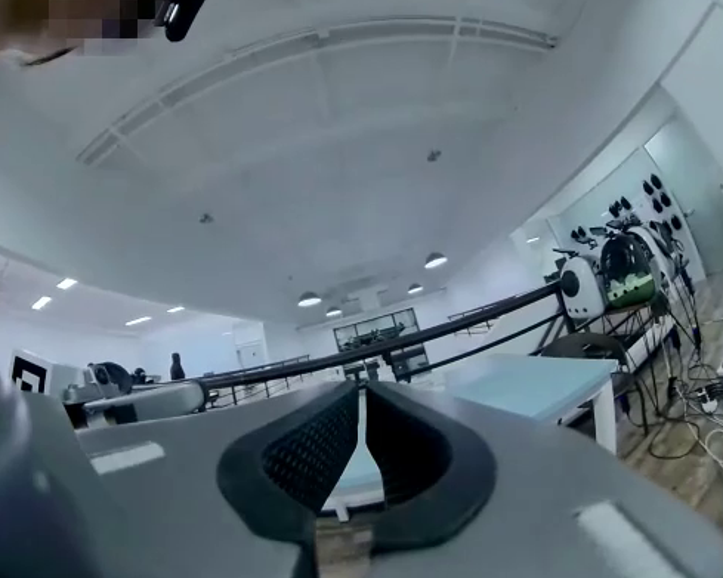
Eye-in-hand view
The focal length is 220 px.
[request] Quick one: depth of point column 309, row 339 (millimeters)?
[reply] 7835 mm
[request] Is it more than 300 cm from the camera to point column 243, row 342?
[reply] yes
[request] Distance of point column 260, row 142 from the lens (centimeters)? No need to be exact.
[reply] 232 cm
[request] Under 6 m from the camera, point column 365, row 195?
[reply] yes
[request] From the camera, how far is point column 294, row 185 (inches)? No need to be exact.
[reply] 127 in
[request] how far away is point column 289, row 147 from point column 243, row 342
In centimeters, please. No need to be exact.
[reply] 533 cm
